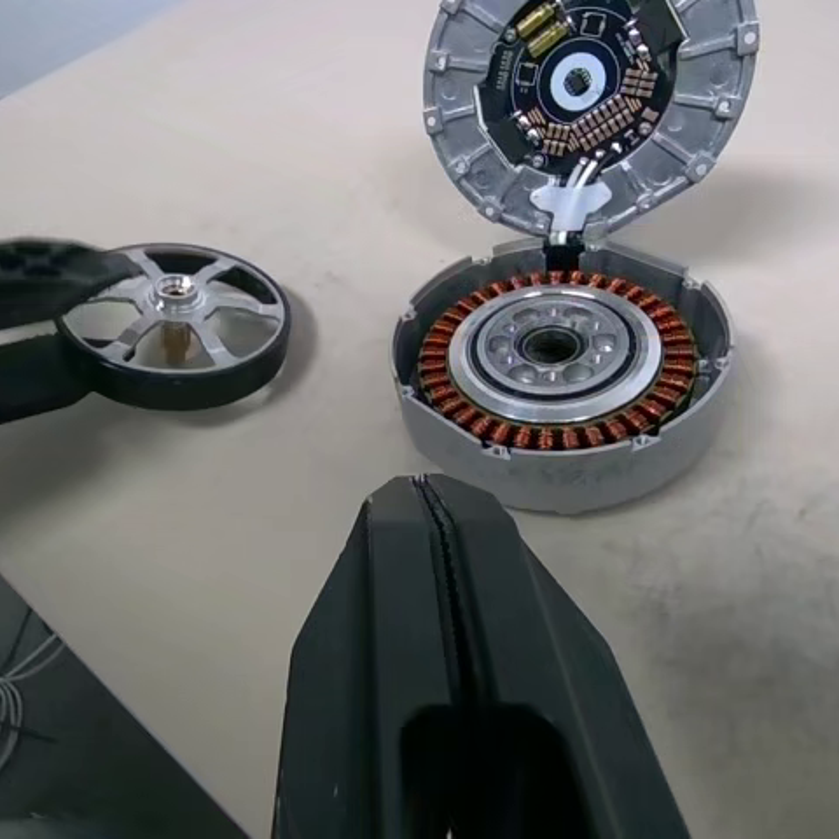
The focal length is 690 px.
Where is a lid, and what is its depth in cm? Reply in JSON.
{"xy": [577, 112], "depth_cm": 21.1}
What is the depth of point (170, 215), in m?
0.354
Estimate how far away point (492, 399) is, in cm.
19.2
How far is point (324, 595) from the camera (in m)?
0.078
